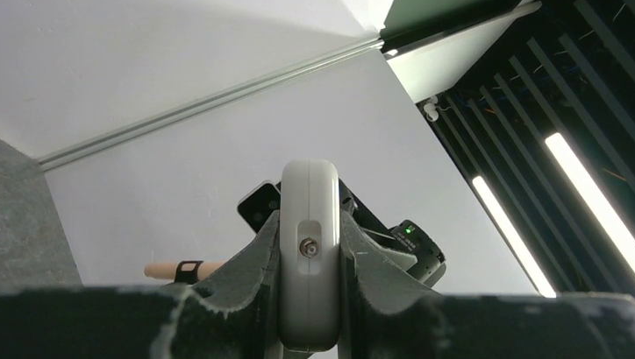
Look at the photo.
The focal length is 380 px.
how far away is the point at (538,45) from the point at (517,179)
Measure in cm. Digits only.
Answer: 90.5
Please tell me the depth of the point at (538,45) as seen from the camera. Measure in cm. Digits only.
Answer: 190.3
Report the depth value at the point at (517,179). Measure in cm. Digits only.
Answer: 246.1
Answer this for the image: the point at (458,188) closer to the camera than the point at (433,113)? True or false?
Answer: true
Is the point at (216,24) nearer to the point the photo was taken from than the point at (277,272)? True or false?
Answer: false
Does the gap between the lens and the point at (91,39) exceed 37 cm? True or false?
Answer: true
